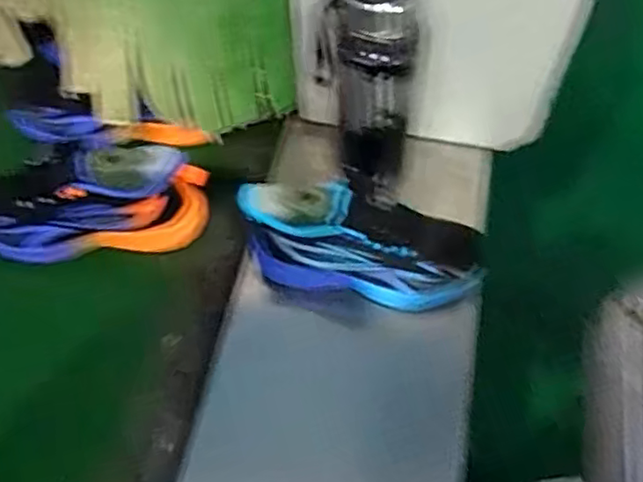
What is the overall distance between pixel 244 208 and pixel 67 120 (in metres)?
0.293

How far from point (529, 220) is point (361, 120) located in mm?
1096

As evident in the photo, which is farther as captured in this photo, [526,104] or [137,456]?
[526,104]

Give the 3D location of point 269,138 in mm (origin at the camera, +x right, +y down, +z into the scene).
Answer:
(-62, -124, 769)

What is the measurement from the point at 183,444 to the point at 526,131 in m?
0.484

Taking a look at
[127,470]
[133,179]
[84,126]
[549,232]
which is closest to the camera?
[127,470]

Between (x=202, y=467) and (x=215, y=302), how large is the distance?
16.7 centimetres

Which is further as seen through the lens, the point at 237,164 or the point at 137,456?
the point at 237,164

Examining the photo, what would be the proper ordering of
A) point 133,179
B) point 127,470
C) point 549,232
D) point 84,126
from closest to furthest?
point 127,470
point 133,179
point 84,126
point 549,232

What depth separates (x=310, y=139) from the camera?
75.9cm

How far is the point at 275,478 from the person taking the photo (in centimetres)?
56.8

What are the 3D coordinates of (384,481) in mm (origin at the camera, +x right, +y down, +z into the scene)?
(57, 217, 567)

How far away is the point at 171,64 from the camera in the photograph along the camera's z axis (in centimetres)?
68.0

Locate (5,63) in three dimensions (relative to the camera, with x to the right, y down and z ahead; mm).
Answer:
(-386, -217, 799)

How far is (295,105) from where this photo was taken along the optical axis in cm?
74.3

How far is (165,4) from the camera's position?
0.665 m

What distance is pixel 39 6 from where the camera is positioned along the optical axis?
0.702 m

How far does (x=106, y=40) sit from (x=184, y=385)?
14.49 inches

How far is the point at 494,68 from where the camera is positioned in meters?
0.626

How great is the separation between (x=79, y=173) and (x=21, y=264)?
155 millimetres

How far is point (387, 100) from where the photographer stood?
1.927ft

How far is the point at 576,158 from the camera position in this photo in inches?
63.96

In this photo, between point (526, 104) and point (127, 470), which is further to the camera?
point (526, 104)
